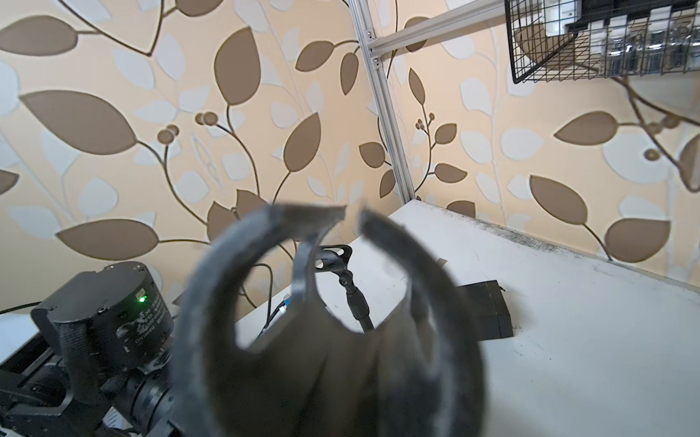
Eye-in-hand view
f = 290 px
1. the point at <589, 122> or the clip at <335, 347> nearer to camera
The clip at <335, 347> is nearer the lens.
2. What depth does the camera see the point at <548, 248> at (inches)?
21.4 in or so.
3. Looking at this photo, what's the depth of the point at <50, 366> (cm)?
That's 23.1 cm.
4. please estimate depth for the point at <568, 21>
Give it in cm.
I'd estimate 27.3 cm.
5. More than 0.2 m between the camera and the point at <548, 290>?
yep
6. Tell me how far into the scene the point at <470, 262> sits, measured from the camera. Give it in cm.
Looks like 58.9 cm.
